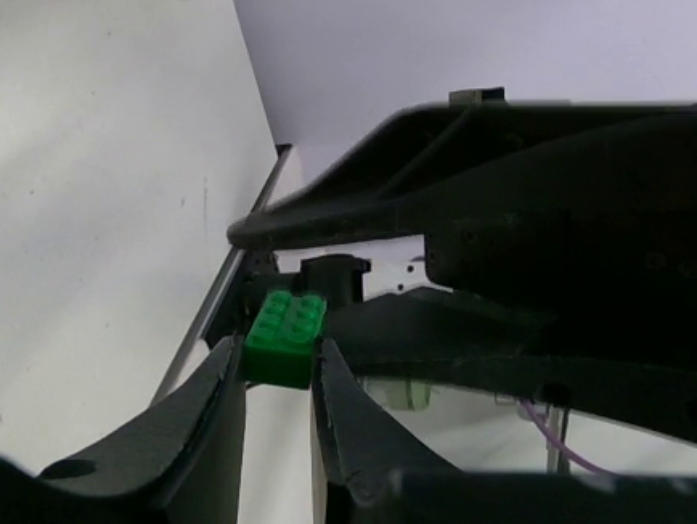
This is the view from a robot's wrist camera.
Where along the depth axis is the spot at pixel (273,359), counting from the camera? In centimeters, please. 12.9cm.
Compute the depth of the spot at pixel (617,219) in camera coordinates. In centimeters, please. 16.9cm.
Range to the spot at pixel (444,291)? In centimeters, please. 20.0cm.
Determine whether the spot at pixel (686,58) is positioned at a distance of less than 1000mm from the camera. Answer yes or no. Yes.
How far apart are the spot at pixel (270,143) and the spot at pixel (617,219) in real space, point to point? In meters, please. 0.678m.
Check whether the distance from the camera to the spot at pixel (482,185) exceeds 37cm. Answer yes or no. No.
